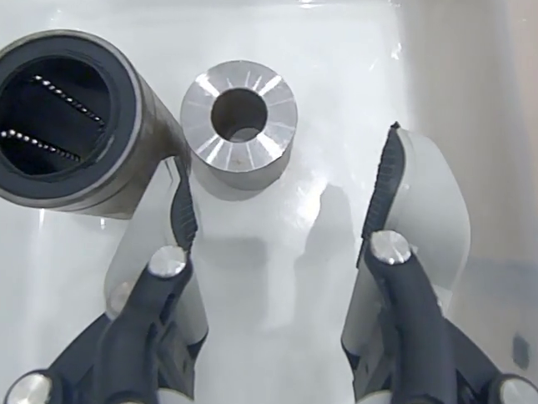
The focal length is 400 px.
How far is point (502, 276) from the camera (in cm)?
12.6
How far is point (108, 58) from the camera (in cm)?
11.3
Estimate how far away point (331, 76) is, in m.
0.188
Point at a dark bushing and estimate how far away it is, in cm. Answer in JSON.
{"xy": [62, 125], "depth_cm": 14.0}
